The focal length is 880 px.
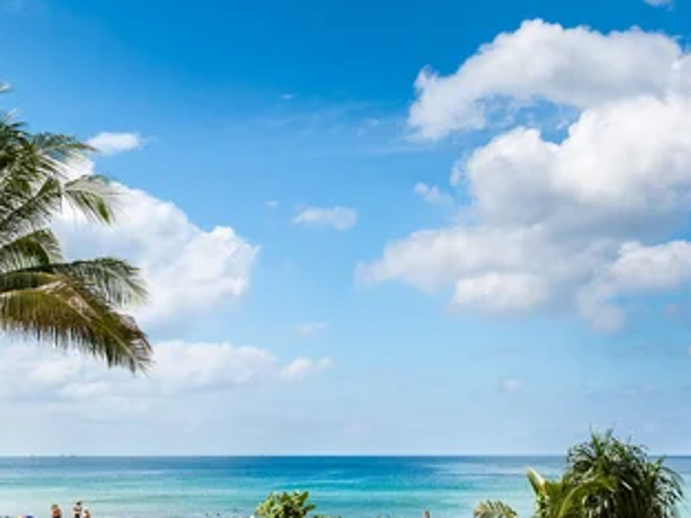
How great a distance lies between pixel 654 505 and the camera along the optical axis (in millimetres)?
17744

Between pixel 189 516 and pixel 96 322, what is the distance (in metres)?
41.7

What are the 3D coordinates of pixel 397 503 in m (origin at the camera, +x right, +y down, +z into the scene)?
(4.24, 20.44, 75.32)

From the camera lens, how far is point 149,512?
58036mm

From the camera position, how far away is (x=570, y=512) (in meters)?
17.2

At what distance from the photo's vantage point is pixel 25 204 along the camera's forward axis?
18.4 metres

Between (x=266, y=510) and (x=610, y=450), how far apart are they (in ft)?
22.6

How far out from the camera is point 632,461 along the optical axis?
703 inches

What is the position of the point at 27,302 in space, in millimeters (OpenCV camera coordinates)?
(-6179, 836, 16825)

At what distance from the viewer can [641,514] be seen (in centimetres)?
1761

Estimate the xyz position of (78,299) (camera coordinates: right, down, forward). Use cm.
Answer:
(-514, 78, 1672)

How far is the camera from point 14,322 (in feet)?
57.4

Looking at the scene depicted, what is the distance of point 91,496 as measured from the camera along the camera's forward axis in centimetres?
7935

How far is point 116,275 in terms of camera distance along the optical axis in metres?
18.7
